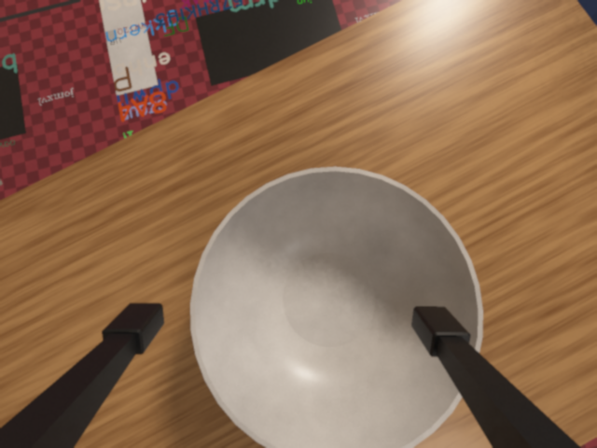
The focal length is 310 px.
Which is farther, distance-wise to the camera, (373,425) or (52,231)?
(52,231)

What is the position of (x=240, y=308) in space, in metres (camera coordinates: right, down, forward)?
(-0.044, 0.064, 0.238)

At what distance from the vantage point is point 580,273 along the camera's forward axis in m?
0.255

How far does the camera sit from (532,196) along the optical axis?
0.871ft

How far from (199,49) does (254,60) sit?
0.176 ft

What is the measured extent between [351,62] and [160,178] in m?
0.202

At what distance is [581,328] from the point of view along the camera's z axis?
0.818ft

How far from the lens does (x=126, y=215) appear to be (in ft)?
0.898

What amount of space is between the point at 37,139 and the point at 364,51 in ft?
1.014

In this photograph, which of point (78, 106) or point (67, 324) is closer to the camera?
point (67, 324)

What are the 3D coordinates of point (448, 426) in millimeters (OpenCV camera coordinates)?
(115, 155, 242)

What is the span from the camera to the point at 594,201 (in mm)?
263

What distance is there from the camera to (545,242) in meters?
0.260

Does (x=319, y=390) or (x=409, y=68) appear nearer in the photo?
(x=319, y=390)

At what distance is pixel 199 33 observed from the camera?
0.297 meters

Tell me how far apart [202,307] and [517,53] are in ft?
1.125

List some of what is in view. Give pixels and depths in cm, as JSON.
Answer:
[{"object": "bowl", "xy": [330, 312], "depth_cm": 25.3}]

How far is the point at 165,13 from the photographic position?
302mm
